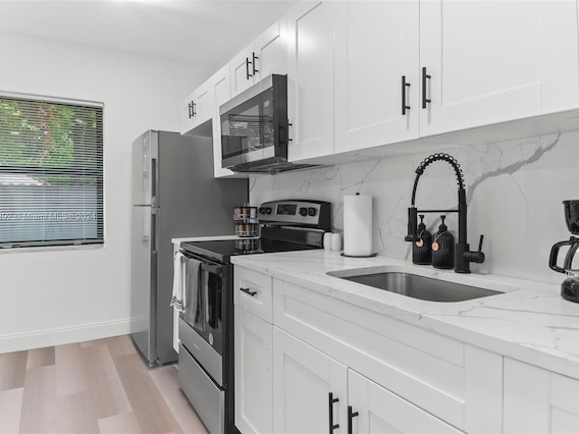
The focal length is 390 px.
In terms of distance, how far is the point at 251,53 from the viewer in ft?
7.92

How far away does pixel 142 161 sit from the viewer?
10.2 feet

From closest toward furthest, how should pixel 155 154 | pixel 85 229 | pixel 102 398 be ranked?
pixel 102 398 < pixel 155 154 < pixel 85 229

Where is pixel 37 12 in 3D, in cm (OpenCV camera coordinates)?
(-183, -148, 285)

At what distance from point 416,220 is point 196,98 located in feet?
8.02

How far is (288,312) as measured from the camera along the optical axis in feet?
4.86

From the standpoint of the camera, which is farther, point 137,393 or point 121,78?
point 121,78

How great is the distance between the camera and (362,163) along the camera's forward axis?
2.10 m

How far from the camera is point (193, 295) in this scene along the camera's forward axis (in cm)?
221

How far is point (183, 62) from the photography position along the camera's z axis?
3882 mm

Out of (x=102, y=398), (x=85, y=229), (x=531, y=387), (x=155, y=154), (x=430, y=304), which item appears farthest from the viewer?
(x=85, y=229)

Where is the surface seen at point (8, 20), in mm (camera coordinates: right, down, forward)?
(-2117, -1480, 2972)

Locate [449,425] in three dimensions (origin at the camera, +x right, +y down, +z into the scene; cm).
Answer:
(35, 46, 87)

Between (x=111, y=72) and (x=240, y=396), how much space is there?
3108mm

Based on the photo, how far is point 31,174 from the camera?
3324mm

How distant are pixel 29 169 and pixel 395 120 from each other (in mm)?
3197

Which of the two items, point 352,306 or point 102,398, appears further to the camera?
point 102,398

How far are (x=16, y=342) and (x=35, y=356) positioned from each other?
0.26 metres

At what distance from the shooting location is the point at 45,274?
3374 millimetres

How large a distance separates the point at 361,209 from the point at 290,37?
96cm

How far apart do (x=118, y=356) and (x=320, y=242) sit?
77.8 inches

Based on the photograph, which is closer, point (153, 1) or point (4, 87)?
point (153, 1)

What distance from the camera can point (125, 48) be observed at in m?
3.51
